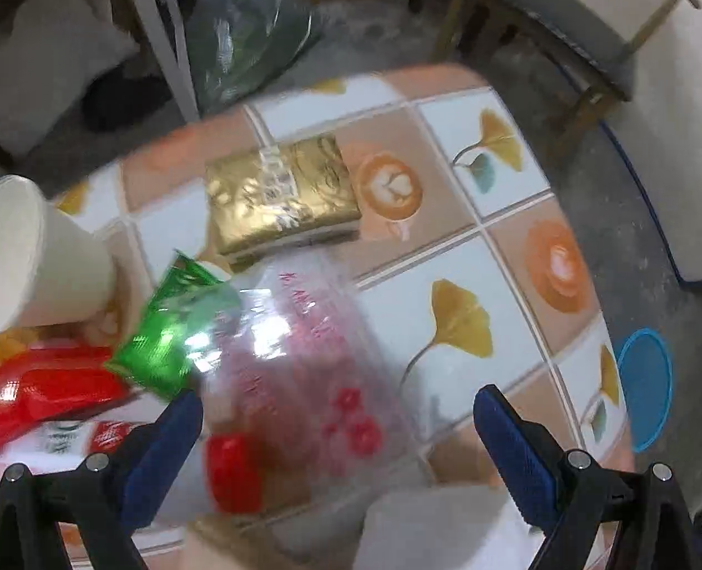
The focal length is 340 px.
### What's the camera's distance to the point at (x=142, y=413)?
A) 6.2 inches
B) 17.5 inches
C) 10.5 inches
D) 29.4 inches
A

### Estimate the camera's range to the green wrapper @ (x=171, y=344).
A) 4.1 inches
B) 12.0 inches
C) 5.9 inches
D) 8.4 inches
C

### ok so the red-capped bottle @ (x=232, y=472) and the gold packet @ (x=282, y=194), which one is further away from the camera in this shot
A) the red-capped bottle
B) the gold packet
B

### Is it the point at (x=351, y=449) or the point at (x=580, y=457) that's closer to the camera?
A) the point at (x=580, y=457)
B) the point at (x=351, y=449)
A

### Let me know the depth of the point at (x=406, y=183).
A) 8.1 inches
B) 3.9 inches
A

